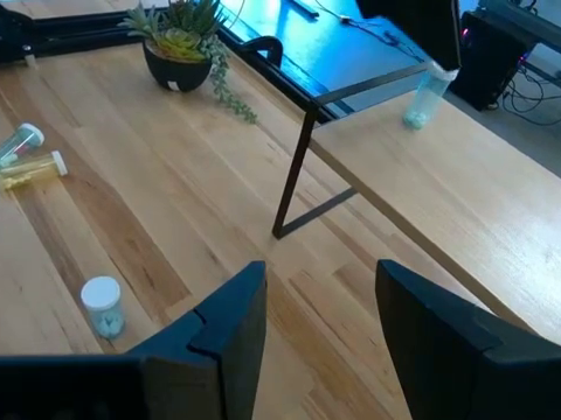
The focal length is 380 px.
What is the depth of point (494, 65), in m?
2.55
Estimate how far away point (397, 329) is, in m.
0.09
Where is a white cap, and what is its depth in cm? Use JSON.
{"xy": [101, 291], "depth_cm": 28.5}
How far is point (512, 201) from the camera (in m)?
0.33
